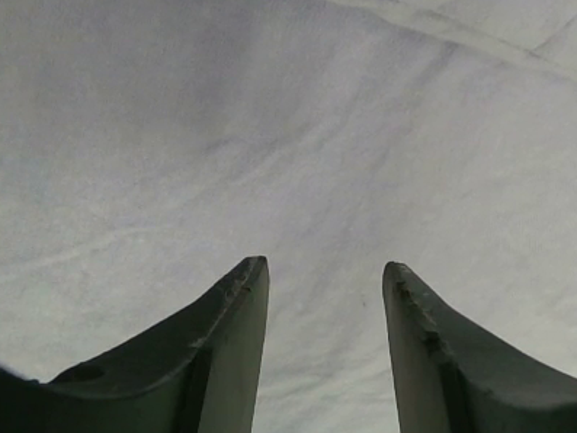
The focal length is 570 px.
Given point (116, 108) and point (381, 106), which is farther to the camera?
point (381, 106)

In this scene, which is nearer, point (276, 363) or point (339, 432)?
point (276, 363)

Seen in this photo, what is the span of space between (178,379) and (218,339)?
0.065 ft

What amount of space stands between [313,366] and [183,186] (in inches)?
4.10

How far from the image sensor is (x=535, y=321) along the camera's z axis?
27.4cm

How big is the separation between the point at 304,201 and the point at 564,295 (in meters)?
0.154

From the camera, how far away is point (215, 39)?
6.50 inches

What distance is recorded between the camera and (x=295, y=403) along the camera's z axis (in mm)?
253

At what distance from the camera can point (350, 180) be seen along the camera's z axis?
0.665 feet

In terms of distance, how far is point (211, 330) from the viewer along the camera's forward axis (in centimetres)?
9.5

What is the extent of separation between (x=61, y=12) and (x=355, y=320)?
0.515 ft

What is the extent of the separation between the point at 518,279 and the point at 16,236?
0.205 m

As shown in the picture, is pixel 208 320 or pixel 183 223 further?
pixel 183 223

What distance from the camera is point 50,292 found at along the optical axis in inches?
7.57

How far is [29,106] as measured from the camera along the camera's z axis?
0.161 m

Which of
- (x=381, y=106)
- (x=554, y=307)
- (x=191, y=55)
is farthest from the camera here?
(x=554, y=307)

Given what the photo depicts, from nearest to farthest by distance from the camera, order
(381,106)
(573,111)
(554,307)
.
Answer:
(381,106)
(573,111)
(554,307)

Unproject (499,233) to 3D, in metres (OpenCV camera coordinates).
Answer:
(0.090, 0.007, 0.236)

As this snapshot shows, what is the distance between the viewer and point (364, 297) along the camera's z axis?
0.763 feet

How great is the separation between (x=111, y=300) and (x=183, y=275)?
26 mm

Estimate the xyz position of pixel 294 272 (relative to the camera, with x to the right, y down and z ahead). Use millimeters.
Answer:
(3, 21, 216)

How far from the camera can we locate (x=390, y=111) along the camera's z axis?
19.3 centimetres

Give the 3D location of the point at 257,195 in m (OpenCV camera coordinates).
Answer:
(-0.010, -0.007, 0.195)
